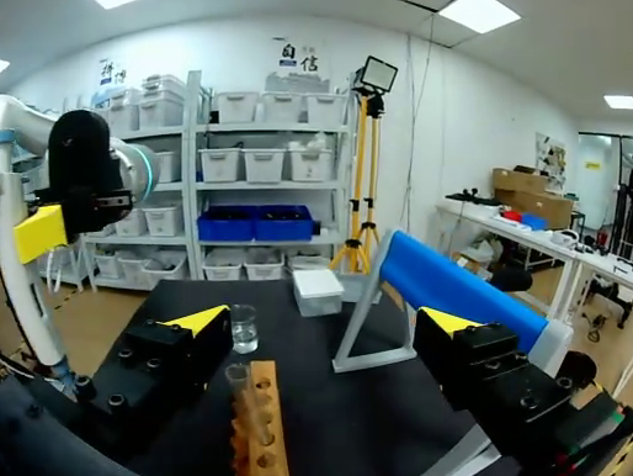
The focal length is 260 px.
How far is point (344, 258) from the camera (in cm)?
204.5
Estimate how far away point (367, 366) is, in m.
0.423
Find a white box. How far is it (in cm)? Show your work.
Pixel: (264, 162)
Edges: (245, 166), (282, 166)
Apparent span = 282 - 245 = 37 px
True span ≈ 25.4 cm
Depth = focal length * true span / apparent span = 260 * 25.4 / 37 = 178.5 cm
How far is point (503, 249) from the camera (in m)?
2.588
